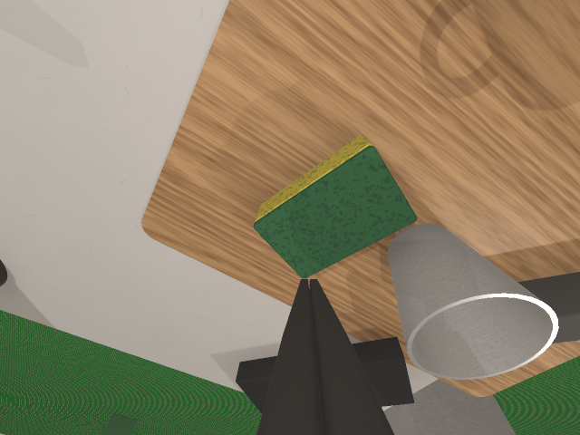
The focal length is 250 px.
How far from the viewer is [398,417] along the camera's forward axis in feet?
3.448

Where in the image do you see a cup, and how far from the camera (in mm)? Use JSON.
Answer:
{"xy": [468, 327], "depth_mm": 208}

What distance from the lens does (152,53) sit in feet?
0.584

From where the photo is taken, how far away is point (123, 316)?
32.6 cm

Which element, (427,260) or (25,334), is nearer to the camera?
(427,260)

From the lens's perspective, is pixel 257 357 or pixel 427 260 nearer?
pixel 427 260

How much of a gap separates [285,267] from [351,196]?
0.121 metres

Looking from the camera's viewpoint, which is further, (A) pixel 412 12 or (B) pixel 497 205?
(B) pixel 497 205

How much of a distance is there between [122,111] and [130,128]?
0.013 m

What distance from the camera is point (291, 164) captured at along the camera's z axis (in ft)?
0.695

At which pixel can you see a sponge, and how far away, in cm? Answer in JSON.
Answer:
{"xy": [334, 209], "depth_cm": 18.9}

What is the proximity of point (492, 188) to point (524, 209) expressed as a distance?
0.130ft

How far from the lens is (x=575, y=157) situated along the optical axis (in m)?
0.197

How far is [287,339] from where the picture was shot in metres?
0.097

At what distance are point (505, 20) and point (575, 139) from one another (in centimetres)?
10.7

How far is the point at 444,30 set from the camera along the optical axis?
16.2cm

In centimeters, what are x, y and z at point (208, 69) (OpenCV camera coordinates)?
(-5.7, -10.5, 18.0)

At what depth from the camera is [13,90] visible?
0.641ft

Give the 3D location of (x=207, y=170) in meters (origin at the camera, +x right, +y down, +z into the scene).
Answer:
(-0.071, -0.040, 0.219)
